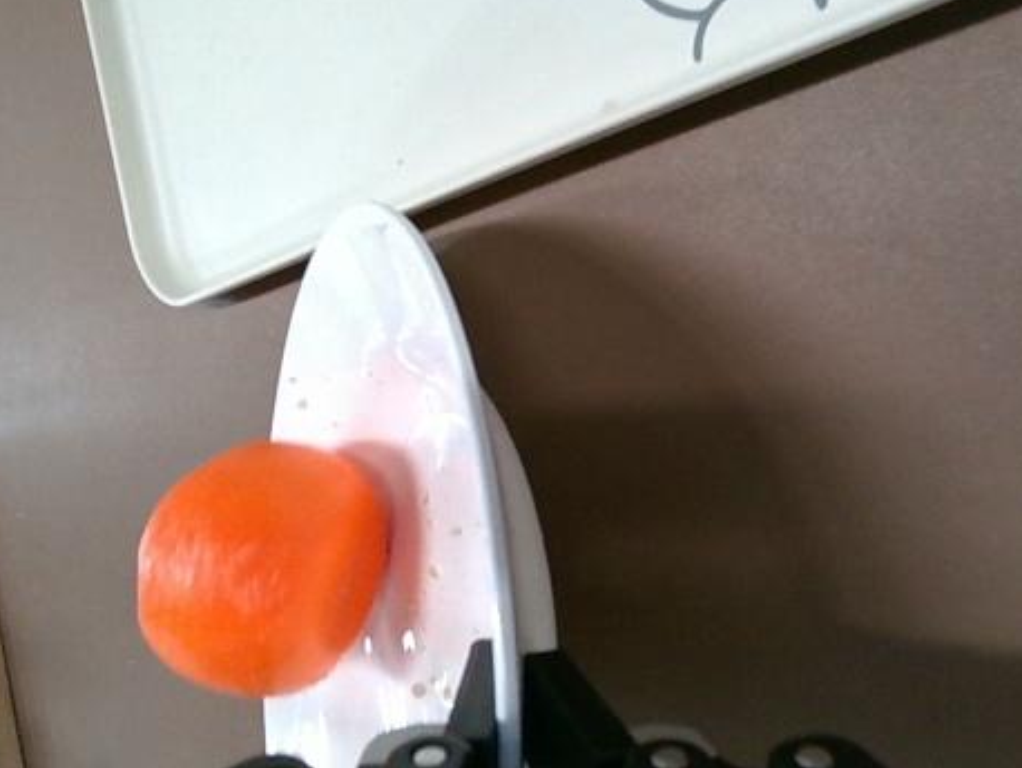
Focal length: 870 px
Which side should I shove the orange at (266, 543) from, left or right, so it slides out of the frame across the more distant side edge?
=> left
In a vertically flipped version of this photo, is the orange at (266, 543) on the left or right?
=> left
